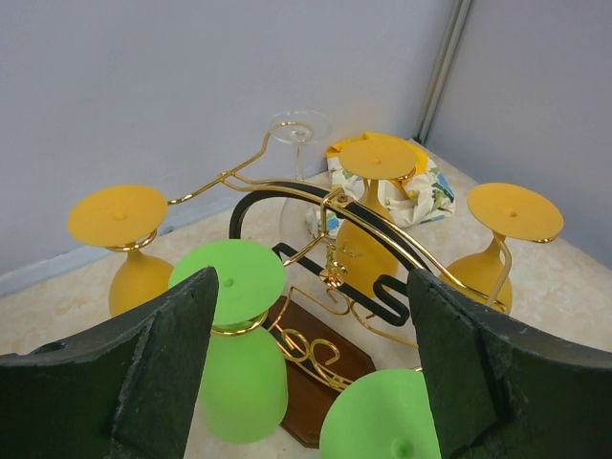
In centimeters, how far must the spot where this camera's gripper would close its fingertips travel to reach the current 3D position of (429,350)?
5.1

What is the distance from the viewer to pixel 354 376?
0.47 metres

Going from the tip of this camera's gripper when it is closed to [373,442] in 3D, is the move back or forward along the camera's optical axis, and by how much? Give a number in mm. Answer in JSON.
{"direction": "forward", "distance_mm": 24}

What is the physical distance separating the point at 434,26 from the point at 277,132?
1.770 feet

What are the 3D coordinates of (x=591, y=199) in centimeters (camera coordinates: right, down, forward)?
(52.3, -5.7, 68.9)

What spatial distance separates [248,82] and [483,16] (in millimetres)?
492

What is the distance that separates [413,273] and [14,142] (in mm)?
519

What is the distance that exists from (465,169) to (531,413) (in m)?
0.90

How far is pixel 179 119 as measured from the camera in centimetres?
55.9

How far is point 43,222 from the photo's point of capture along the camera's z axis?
530 mm

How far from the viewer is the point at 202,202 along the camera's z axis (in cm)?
67.5

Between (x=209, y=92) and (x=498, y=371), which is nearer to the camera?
(x=498, y=371)

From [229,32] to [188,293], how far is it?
0.51 meters

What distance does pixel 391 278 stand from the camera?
0.953ft

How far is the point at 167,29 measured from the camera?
47.2 cm

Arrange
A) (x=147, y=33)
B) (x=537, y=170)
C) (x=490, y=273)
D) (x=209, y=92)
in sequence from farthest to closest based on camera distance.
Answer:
(x=537, y=170) → (x=209, y=92) → (x=147, y=33) → (x=490, y=273)

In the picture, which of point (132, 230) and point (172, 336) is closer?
point (172, 336)

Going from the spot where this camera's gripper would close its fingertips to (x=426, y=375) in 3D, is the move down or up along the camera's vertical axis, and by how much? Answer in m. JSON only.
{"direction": "down", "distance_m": 0.030}

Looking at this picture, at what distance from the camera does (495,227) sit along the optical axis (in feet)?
0.98

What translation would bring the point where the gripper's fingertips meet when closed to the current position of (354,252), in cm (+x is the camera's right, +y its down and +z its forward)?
(3.4, -0.1, 15.6)

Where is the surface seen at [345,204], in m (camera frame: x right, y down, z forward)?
(0.025, -0.019, 0.274)

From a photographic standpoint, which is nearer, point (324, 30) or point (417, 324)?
point (417, 324)

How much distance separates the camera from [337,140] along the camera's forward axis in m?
0.80

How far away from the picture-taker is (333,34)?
2.047 ft

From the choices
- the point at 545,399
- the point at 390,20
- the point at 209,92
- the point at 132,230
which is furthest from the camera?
the point at 390,20

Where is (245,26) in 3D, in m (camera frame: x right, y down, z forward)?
(-0.094, -0.290, 0.528)

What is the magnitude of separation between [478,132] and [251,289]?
75.9cm
